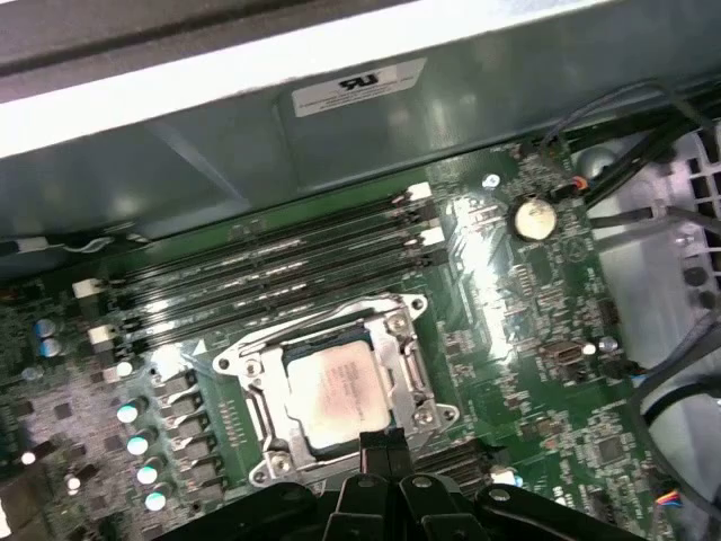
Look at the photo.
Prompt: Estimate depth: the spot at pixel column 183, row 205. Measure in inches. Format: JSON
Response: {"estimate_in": 6.7}

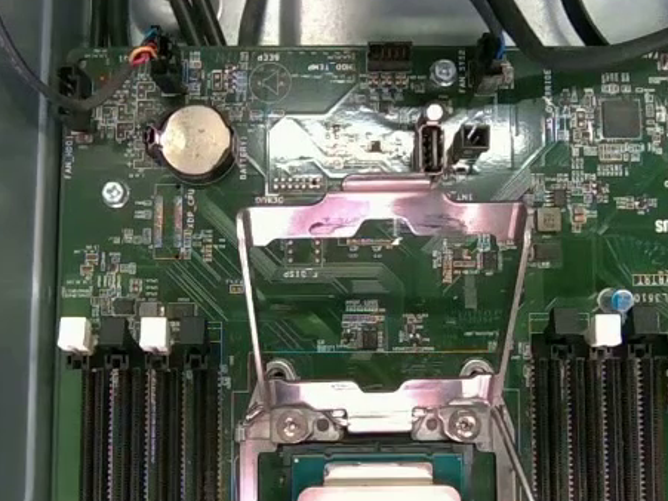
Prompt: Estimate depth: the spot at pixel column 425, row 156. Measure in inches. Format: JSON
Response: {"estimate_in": 6.4}

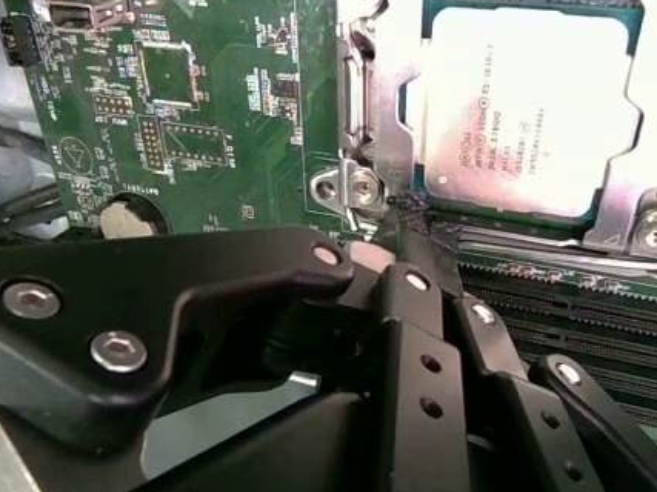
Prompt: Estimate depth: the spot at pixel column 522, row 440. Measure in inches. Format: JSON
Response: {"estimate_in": 3.3}

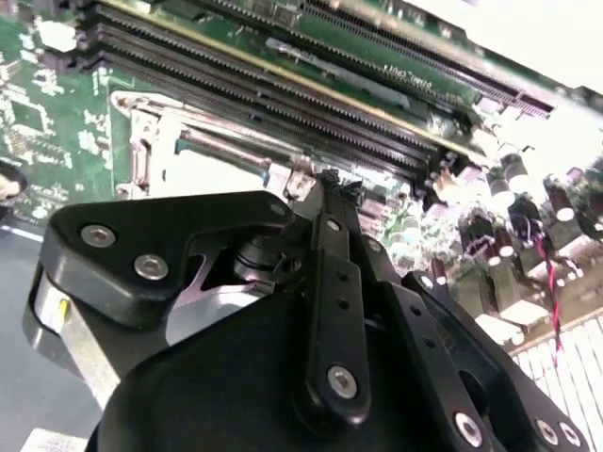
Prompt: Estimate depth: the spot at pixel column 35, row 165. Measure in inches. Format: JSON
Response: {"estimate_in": 7.6}

